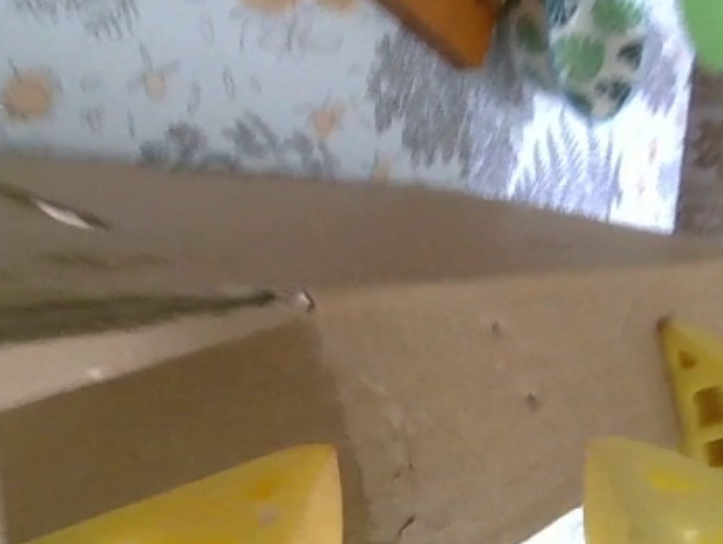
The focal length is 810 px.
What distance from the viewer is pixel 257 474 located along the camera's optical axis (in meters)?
0.087

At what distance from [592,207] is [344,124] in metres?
0.263

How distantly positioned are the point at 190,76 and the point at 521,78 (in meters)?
0.242

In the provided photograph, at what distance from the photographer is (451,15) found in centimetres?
41.3

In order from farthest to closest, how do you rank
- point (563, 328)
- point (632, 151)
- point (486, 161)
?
point (632, 151) > point (486, 161) > point (563, 328)

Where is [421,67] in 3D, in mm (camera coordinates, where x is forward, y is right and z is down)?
(428, 33, -110)

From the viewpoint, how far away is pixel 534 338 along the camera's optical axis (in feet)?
0.552

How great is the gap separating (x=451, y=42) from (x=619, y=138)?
242mm

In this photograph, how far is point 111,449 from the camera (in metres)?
0.121

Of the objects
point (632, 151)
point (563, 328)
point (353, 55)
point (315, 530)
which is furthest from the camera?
point (632, 151)

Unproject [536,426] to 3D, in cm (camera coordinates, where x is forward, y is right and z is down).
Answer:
(15.9, 3.4, 3.0)

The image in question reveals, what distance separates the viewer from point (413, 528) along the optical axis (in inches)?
4.87

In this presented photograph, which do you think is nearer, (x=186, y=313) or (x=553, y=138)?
(x=186, y=313)

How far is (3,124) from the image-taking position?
11.13 inches

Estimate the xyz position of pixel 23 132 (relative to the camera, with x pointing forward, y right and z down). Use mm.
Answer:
(289, -116, -49)

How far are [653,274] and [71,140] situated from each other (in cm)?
20.7

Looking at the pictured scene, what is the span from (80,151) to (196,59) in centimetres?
6.1

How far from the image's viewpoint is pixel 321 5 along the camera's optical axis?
0.373 metres

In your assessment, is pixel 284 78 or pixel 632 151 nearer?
pixel 284 78

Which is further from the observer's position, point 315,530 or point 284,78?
point 284,78

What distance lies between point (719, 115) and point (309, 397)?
71.5 cm

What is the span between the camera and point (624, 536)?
7.4cm

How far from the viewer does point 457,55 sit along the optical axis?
16.80 inches
